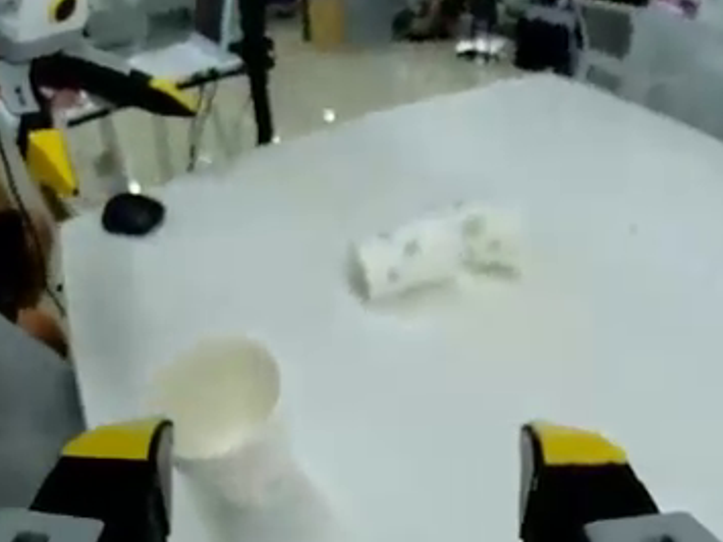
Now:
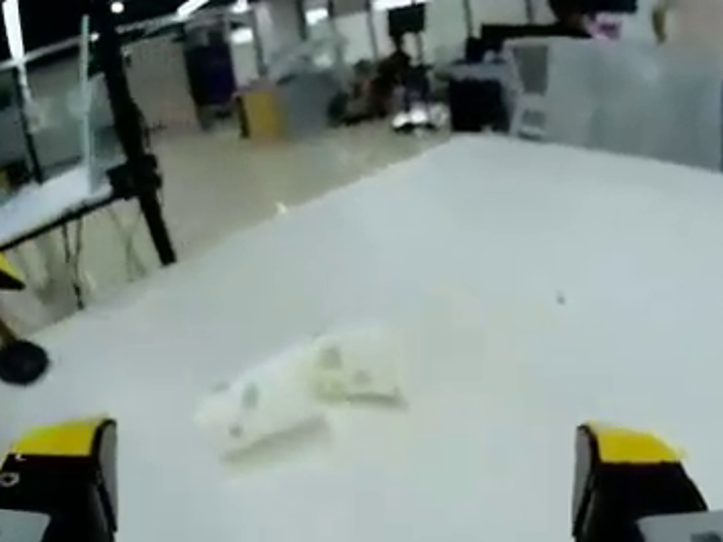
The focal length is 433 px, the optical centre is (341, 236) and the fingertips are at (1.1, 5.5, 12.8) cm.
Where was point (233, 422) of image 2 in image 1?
[392, 267]
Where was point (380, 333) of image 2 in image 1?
[512, 216]
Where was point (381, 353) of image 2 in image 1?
[512, 233]
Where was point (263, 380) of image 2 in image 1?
[421, 234]
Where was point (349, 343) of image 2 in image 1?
[490, 217]
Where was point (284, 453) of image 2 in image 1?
[419, 305]
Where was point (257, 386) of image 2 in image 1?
[417, 238]
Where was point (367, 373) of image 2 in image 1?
[500, 245]
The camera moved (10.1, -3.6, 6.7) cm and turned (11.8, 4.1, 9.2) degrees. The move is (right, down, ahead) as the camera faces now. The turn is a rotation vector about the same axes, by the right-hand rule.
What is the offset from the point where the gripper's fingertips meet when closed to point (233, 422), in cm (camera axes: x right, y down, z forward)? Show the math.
Same point in image 1: (392, 267)
Lens distortion: too large to triangulate
Depth by eye ≈ 26.9 cm
Right of the camera ≈ -7.4 cm
Down from the camera ≈ 12.7 cm
Offset = (right, down, depth) - fingertips = (-7.4, 12.7, 26.9) - (1.1, 5.5, 12.8) = (-8.5, 7.2, 14.1) cm
Between the fingers? no
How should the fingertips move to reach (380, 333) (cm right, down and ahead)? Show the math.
Same point in image 1: (512, 216)
Lens distortion: too large to triangulate
Depth by eye ≈ 31.7 cm
Right of the camera ≈ 2.9 cm
Down from the camera ≈ 7.3 cm
Offset = (right, down, depth) - fingertips = (2.9, 7.3, 31.7) - (1.1, 5.5, 12.8) = (1.8, 1.8, 18.9) cm
Between the fingers? no
